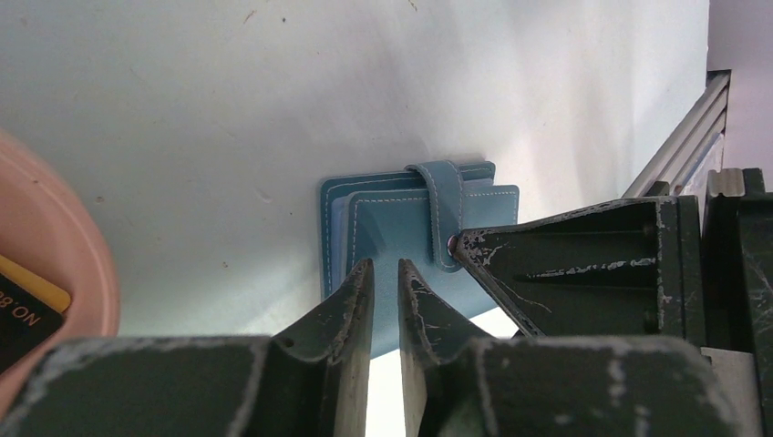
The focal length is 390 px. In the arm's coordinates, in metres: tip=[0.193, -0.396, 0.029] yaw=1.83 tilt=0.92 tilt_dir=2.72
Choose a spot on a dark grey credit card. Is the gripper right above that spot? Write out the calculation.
Dark grey credit card: at (30, 320)
Where the gripper would land: (379, 264)
Gap right in the picture ≈ -0.101 m
Gap up in the picture ≈ 0.005 m, after correcting for the viewing angle (in raw pixels, the point is below the landing spot)
Picture right, in the arm's axes = (cos(yaw), sin(yaw)) = (cos(1.83), sin(1.83)) = (-0.256, 0.967)
Picture up, in the arm's axes = (-sin(yaw), cos(yaw)) = (-0.967, -0.256)
Move = gap right × picture right + gap up × picture up = -0.101 × (-0.256, 0.967) + 0.005 × (-0.967, -0.256) = (0.021, -0.099) m
Goal = tip + move = (0.193, -0.396) + (0.021, -0.099) = (0.214, -0.495) m
Distance to move = √(0.021² + (-0.099)²) = 0.101 m
Lined up (within 0.02 m)? 0.101 ≥ 0.02, so no
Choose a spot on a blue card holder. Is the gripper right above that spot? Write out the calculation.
Blue card holder: at (393, 214)
Where the gripper would land: (379, 264)
Gap right in the picture ≈ 0.007 m
Gap up in the picture ≈ 0.019 m
Picture right, in the arm's axes = (cos(yaw), sin(yaw)) = (cos(1.83), sin(1.83)) = (-0.256, 0.967)
Picture up, in the arm's axes = (-sin(yaw), cos(yaw)) = (-0.967, -0.256)
Move = gap right × picture right + gap up × picture up = 0.007 × (-0.256, 0.967) + 0.019 × (-0.967, -0.256) = (-0.020, 0.002) m
Goal = tip + move = (0.193, -0.396) + (-0.020, 0.002) = (0.173, -0.394) m
Distance to move = √((-0.020)² + 0.002²) = 0.02010 m
Lined up (within 0.02 m)? 0.02010 ≥ 0.02, so no
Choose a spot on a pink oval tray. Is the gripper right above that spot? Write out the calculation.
Pink oval tray: at (52, 241)
Where the gripper would land: (379, 264)
Gap right in the picture ≈ -0.094 m
Gap up in the picture ≈ 0.024 m
Picture right, in the arm's axes = (cos(yaw), sin(yaw)) = (cos(1.83), sin(1.83)) = (-0.256, 0.967)
Picture up, in the arm's axes = (-sin(yaw), cos(yaw)) = (-0.967, -0.256)
Move = gap right × picture right + gap up × picture up = -0.094 × (-0.256, 0.967) + 0.024 × (-0.967, -0.256) = (0.001, -0.097) m
Goal = tip + move = (0.193, -0.396) + (0.001, -0.097) = (0.194, -0.493) m
Distance to move = √(0.001² + (-0.097)²) = 0.097 m
Lined up (within 0.02 m)? 0.097 ≥ 0.02, so no
